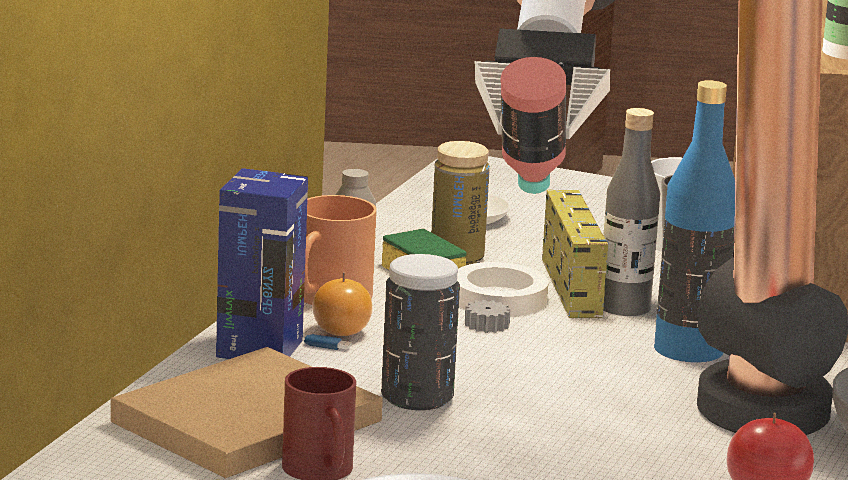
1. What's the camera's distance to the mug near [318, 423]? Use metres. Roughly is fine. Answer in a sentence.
The mug near [318, 423] is at a depth of 2.4 m.
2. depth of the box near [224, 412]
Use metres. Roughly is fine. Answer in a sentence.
In this image, the depth of the box near [224, 412] is roughly 2.5 m.
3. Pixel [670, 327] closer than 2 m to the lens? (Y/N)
N
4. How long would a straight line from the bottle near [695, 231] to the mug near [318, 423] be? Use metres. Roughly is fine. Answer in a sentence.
The actual distance between the bottle near [695, 231] and the mug near [318, 423] is close to 0.5 m.
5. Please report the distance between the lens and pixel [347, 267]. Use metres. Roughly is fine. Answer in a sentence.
From the viewpoint of this photo, pixel [347, 267] is 2.8 m away.
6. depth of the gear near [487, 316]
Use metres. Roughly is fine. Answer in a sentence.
The range from the camera to the gear near [487, 316] is 2.8 m.
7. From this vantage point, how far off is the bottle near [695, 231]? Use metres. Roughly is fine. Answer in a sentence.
The bottle near [695, 231] lies at roughly 2.7 m from the camera.
